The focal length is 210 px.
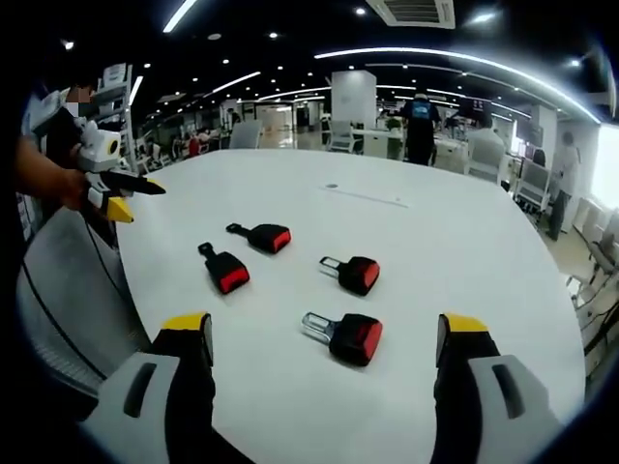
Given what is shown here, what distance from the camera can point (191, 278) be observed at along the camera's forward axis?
30.2 cm

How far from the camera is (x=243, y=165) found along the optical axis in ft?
3.593

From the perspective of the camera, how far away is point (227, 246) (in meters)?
0.389

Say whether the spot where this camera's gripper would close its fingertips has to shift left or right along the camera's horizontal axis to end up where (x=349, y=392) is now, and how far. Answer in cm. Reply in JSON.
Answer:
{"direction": "right", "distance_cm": 2.9}

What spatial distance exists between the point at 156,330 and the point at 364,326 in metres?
0.285

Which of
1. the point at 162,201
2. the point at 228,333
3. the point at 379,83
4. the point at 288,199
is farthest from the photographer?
the point at 379,83

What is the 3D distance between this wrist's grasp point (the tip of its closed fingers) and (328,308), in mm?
140

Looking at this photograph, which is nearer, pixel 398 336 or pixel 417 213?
pixel 398 336

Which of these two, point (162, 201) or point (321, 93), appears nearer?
point (162, 201)

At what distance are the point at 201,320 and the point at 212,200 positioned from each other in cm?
63.6

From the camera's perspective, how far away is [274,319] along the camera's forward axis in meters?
0.241

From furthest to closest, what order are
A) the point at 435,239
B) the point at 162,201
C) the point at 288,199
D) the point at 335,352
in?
1. the point at 162,201
2. the point at 288,199
3. the point at 435,239
4. the point at 335,352

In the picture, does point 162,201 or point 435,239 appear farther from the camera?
point 162,201

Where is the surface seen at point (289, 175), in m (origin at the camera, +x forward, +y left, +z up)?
(0.851, 0.114, 0.223)

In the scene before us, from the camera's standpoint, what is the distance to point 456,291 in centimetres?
25.8

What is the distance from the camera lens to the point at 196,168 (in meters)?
1.195

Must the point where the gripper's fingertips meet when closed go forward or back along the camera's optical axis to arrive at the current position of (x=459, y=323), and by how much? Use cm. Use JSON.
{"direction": "back", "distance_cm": 4.8}

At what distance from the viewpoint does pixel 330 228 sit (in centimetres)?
44.3

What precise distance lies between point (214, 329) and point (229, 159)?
1417 mm

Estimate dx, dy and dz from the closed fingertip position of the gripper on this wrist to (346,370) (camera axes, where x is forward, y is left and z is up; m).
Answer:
(0.051, -0.028, -0.090)

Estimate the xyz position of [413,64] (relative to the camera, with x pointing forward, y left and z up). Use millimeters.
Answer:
(3888, -2745, 4624)

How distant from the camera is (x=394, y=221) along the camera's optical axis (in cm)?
46.7

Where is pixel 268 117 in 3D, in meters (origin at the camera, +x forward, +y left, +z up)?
(5.998, 1.601, 3.681)

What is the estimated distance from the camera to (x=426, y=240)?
389mm

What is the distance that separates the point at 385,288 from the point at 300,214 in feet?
0.976

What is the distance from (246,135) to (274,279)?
1798 mm

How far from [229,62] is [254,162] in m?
5.845
